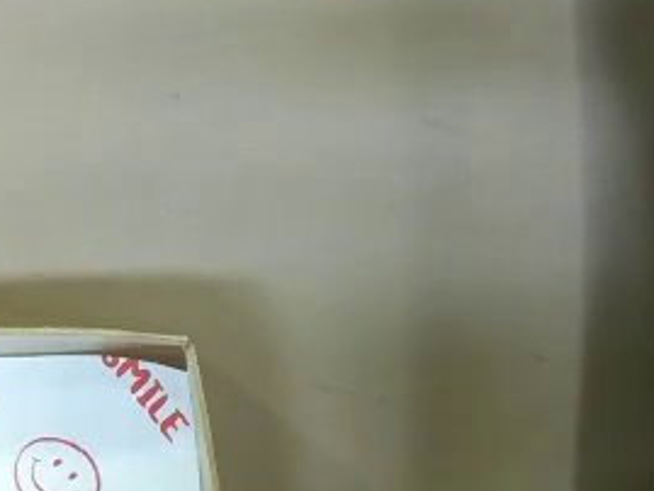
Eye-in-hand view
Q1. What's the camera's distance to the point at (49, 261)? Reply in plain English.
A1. The photo places the point at (49, 261) at a depth of 152mm.

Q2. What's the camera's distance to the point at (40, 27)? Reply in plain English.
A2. The photo places the point at (40, 27) at a depth of 145mm.

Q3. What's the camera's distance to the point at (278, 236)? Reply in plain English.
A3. The photo places the point at (278, 236) at a depth of 151mm.

